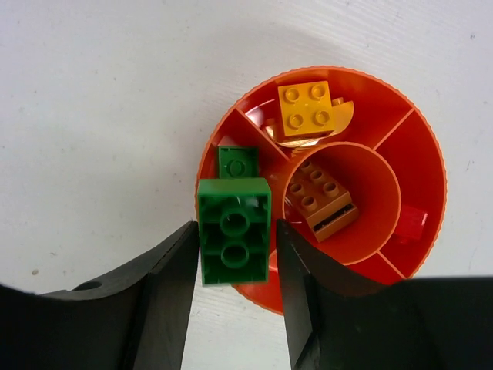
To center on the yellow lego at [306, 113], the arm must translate right.
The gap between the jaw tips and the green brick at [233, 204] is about 1.8 centimetres.
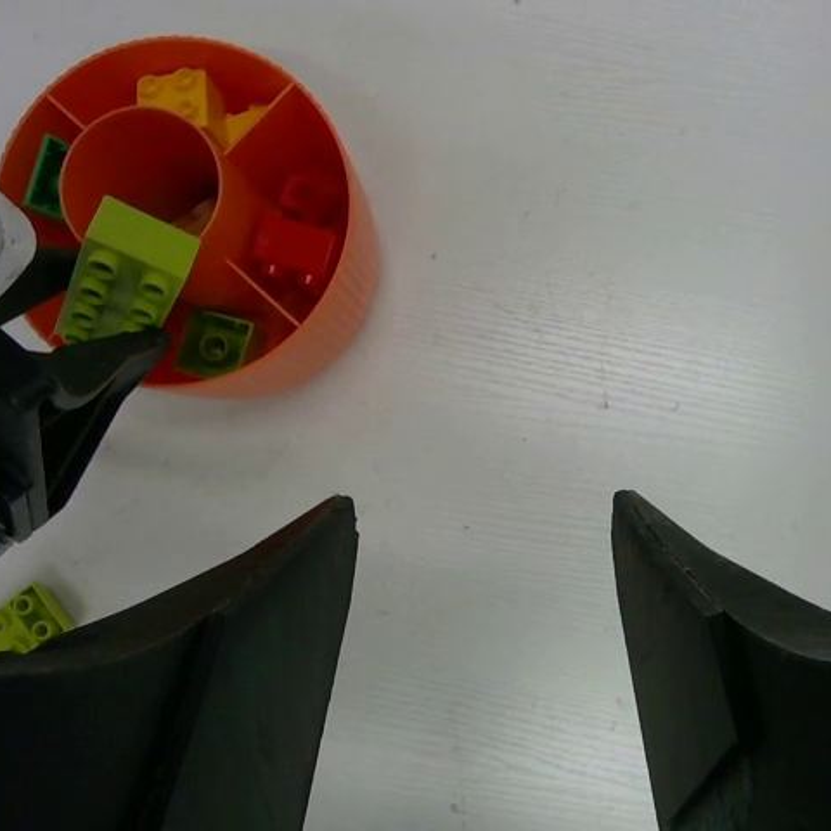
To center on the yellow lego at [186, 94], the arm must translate left.
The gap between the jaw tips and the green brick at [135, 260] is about 15.8 centimetres.
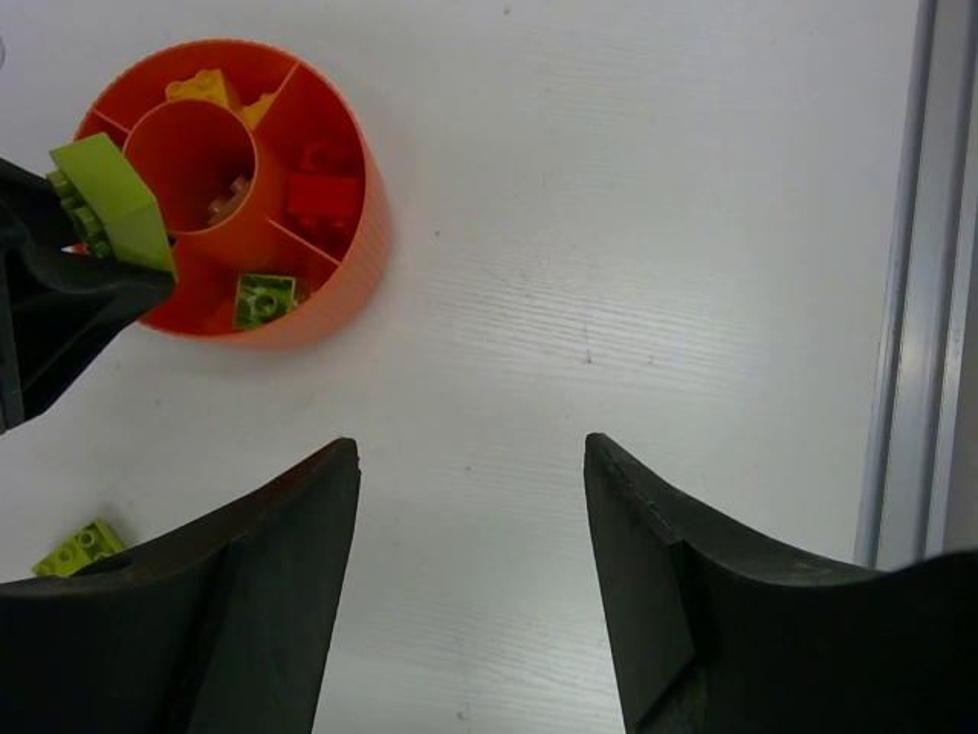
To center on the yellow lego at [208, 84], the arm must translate left.
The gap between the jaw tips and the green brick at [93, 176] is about 16.3 centimetres.
